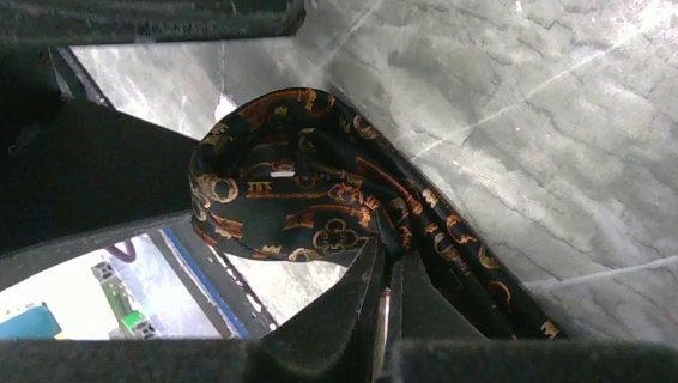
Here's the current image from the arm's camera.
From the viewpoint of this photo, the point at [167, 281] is 488 mm away.
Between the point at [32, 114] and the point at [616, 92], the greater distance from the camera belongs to the point at [32, 114].
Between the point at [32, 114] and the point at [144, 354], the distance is 175 mm.
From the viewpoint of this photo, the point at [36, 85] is 181 mm away.
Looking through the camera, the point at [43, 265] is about 169 mm away.
